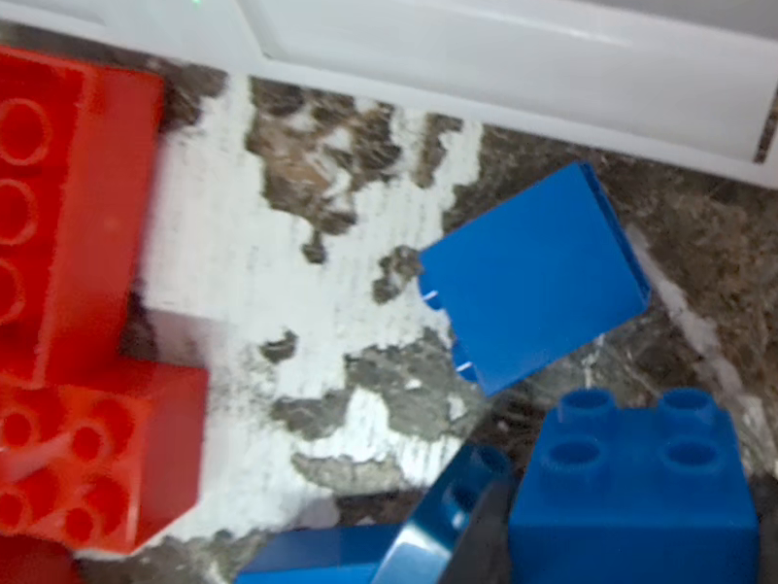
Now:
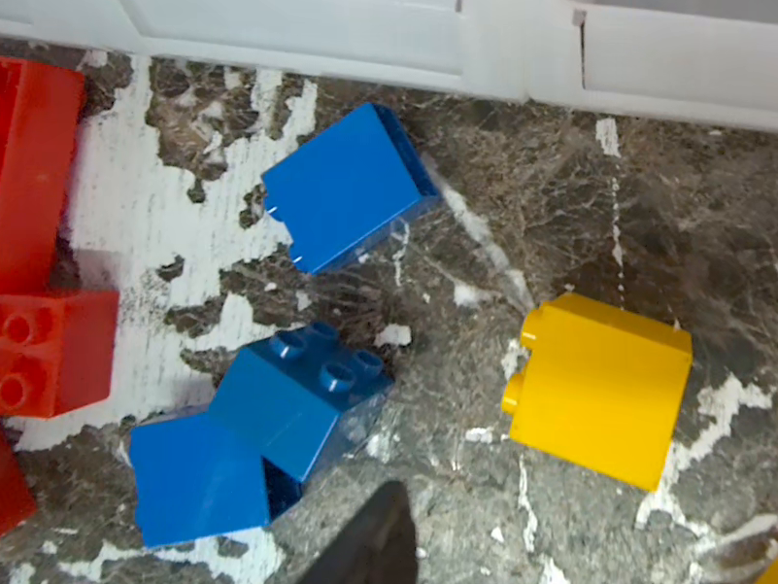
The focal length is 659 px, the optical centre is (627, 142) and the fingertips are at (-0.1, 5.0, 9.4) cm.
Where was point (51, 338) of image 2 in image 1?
[130, 450]
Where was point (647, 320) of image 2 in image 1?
out of view
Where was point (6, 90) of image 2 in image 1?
[61, 107]
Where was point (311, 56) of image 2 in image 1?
[518, 109]
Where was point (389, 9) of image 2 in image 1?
[666, 61]
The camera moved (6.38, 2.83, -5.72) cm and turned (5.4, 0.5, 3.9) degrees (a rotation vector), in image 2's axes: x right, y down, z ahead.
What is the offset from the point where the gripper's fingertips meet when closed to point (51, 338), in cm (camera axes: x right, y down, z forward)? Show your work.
In image 1: (130, 450)
Lens distortion: small
With the camera's turn undone = (130, 450) rotated by (-5.4, -0.5, -3.9) degrees = (120, 568)
Parallax in y = 568 − 338 = 230 px
Pixels from centre = 568 − 142 = 426 px
Depth = (focal length × move down − pixels from centre × move ahead) ÷ parallax = (659 × 2.83 − 426 × (-5.72)) ÷ 230 = (1864.97 − (-2436.72)) ÷ 230 = 4301.69 ÷ 230 = 18.7 cm
Right of the camera ≈ -16.4 cm
Down from the camera ≈ 5.2 cm
From the fingertips = (right, down, depth) − fingertips = (-16.4, 5.2, 18.7) − (-0.1, 5.0, 9.4) = (-16.3, 0.2, 9.3) cm
Between the fingers? no
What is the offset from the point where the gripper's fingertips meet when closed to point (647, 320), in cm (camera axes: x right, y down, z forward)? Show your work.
In image 1: out of view, so can't triangulate
Depth ≈ 18.6 cm
Right of the camera ≈ 0.6 cm
Down from the camera ≈ 4.7 cm
From the fingertips = (right, down, depth) − fingertips = (0.6, 4.7, 18.6) − (-0.1, 5.0, 9.4) = (0.7, -0.3, 9.2) cm
Between the fingers? no
